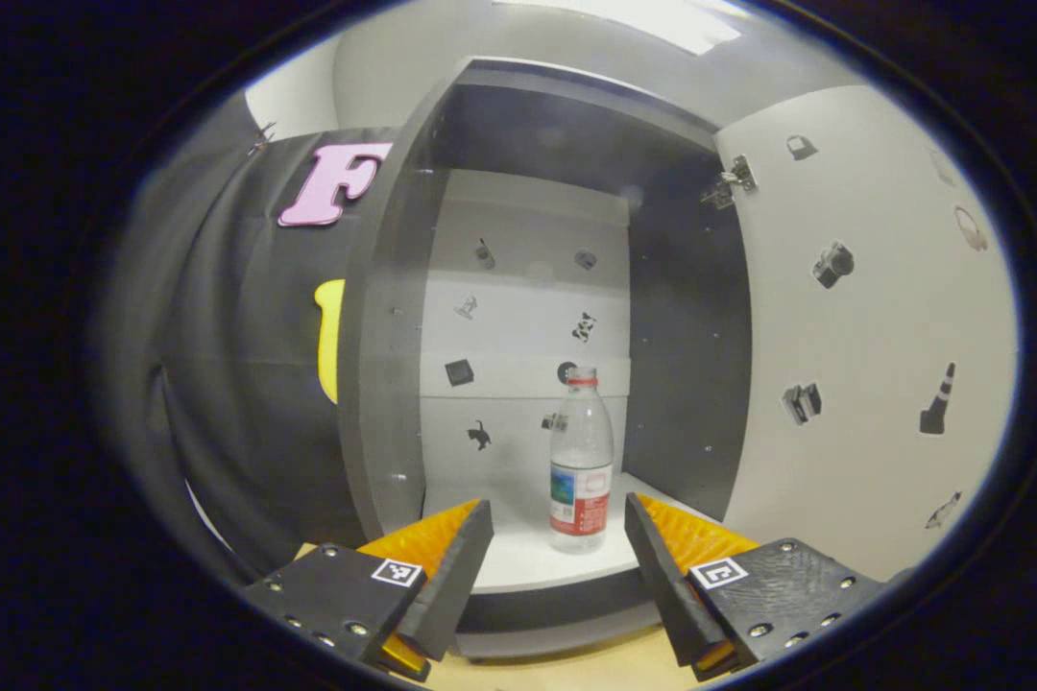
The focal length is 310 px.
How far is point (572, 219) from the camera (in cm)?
54.1
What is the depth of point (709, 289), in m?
0.369
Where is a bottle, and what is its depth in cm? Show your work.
Pixel: (584, 423)
Endpoints: (550, 460), (613, 460)
Size in pixels = 613 − 550 = 63 px
Actual size ≈ 6.2 cm
Depth = focal length × actual size ÷ size in pixels = 310 × 6.2 ÷ 63 = 30.5 cm
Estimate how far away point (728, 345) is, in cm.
33.7
